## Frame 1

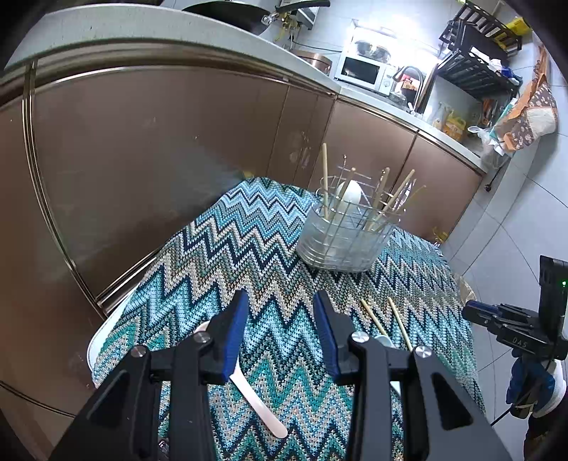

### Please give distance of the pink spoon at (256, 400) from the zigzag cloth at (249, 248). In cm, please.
23.0 centimetres

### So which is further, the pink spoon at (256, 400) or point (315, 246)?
point (315, 246)

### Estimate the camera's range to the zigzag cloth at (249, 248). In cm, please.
34.8 centimetres

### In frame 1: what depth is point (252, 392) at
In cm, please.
17.7 centimetres

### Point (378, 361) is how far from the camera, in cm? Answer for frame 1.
6.2 centimetres

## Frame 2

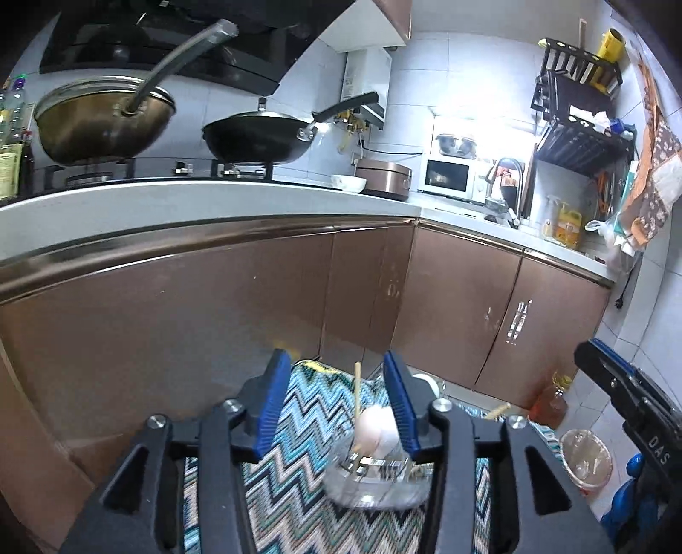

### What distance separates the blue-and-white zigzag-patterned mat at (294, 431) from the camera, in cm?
35.3 centimetres

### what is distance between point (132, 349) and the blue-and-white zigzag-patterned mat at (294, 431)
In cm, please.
25.8 centimetres

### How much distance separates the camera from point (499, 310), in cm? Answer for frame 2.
88.4 centimetres

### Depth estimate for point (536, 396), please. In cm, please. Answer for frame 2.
82.7 centimetres

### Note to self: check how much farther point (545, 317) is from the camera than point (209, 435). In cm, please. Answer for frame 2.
71.5 centimetres

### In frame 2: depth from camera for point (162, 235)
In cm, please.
22.7 centimetres

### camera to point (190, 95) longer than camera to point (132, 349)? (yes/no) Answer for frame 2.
yes

